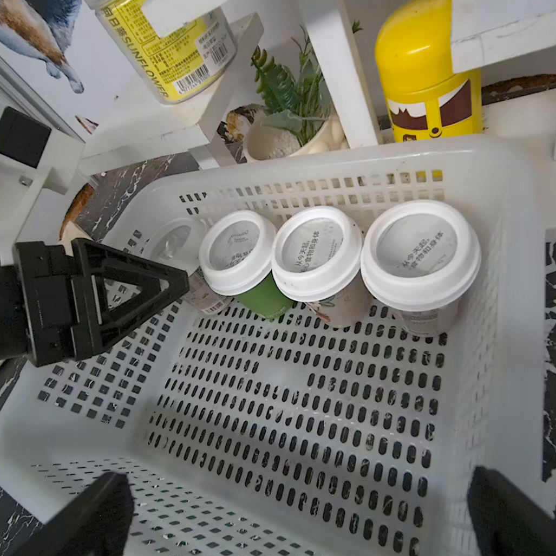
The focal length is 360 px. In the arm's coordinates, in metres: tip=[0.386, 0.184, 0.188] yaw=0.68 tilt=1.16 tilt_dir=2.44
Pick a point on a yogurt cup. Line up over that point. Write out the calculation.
Yogurt cup: pixel (422, 253)
Spot straight below the gripper: (415, 542)
Gap right in the image ≈ 0.042 m
Gap up in the image ≈ 0.140 m
Image right, in the arm's axes = (cos(yaw), sin(yaw)) = (cos(0.68), sin(0.68)) = (0.778, 0.629)
Image up, in the arm's axes = (-sin(yaw), cos(yaw)) = (-0.629, 0.778)
Move = gap right × image right + gap up × image up = 0.042 × (0.778, 0.629) + 0.140 × (-0.629, 0.778) = (-0.055, 0.135) m
Target = tip + move = (0.386, 0.184) + (-0.055, 0.135) = (0.331, 0.319) m
Length of the move = √((-0.055)² + 0.135²) = 0.146 m
Lined up already (within 0.02 m)? 0.146 ≥ 0.02, so no
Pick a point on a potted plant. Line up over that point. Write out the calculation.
Potted plant: pixel (300, 129)
Spot straight below the gripper: (415, 542)
Gap right in the image ≈ -0.033 m
Gap up in the image ≈ 0.284 m
Image right, in the arm's axes = (cos(yaw), sin(yaw)) = (cos(0.68), sin(0.68)) = (0.778, 0.629)
Image up, in the arm's axes = (-sin(yaw), cos(yaw)) = (-0.629, 0.778)
Move = gap right × image right + gap up × image up = -0.033 × (0.778, 0.629) + 0.284 × (-0.629, 0.778) = (-0.204, 0.200) m
Target = tip + move = (0.386, 0.184) + (-0.204, 0.200) = (0.182, 0.384) m
Length of the move = √((-0.204)² + 0.200²) = 0.286 m
Lined up already (within 0.02 m)? 0.286 ≥ 0.02, so no
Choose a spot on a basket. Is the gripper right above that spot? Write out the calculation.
Basket: pixel (300, 440)
Spot straight below the gripper: (415, 542)
Gap right in the image ≈ -0.074 m
Gap up in the image ≈ 0.061 m
Image right, in the arm's axes = (cos(yaw), sin(yaw)) = (cos(0.68), sin(0.68)) = (0.778, 0.629)
Image up, in the arm's axes = (-sin(yaw), cos(yaw)) = (-0.629, 0.778)
Move = gap right × image right + gap up × image up = -0.074 × (0.778, 0.629) + 0.061 × (-0.629, 0.778) = (-0.096, 0.001) m
Target = tip + move = (0.386, 0.184) + (-0.096, 0.001) = (0.290, 0.185) m
Length of the move = √((-0.096)² + 0.001²) = 0.096 m
Lined up (within 0.02 m)? 0.096 ≥ 0.02, so no
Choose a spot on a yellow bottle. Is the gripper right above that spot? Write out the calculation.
Yellow bottle: pixel (433, 97)
Spot straight below the gripper: (415, 542)
Gap right in the image ≈ 0.076 m
Gap up in the image ≈ 0.248 m
Image right, in the arm's axes = (cos(yaw), sin(yaw)) = (cos(0.68), sin(0.68)) = (0.778, 0.629)
Image up, in the arm's axes = (-sin(yaw), cos(yaw)) = (-0.629, 0.778)
Move = gap right × image right + gap up × image up = 0.076 × (0.778, 0.629) + 0.248 × (-0.629, 0.778) = (-0.097, 0.241) m
Target = tip + move = (0.386, 0.184) + (-0.097, 0.241) = (0.289, 0.425) m
Length of the move = √((-0.097)² + 0.241²) = 0.260 m
Lined up (within 0.02 m)? 0.260 ≥ 0.02, so no
